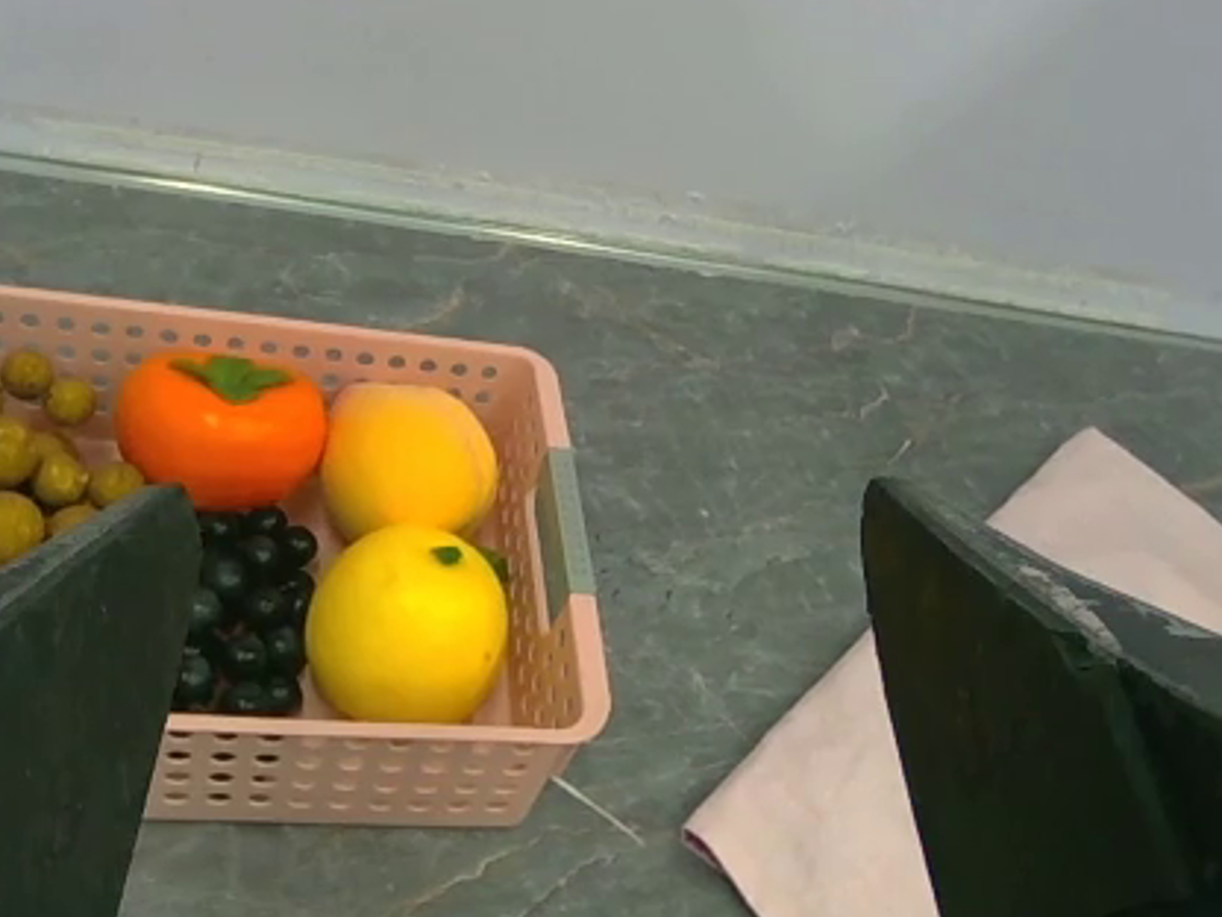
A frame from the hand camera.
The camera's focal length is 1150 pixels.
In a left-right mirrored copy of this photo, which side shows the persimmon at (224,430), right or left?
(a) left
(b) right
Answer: (b) right
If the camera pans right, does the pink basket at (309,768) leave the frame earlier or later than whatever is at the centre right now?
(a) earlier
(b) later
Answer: (a) earlier
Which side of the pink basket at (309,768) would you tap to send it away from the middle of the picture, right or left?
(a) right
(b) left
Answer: (a) right
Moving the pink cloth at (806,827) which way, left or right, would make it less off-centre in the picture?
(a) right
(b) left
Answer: (b) left
